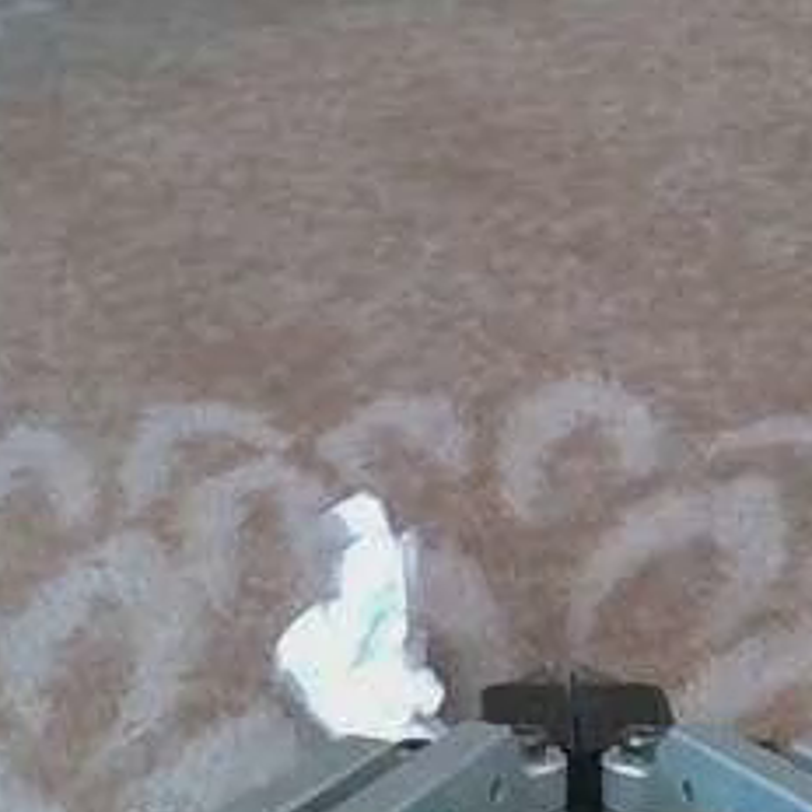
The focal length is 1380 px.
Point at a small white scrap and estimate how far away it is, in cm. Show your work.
Location: (355, 659)
Edge pixels: (286, 634), (413, 612)
Size in pixels = sqrt((413 - 286)^2 + (634 - 612)^2) = 129 px
Real size: about 2.4 cm
Distance = focal length * real size / size in pixels = 1380 * 2.4 / 129 = 25.7 cm
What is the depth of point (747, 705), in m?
0.24
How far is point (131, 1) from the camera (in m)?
0.63
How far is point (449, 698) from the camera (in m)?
0.24
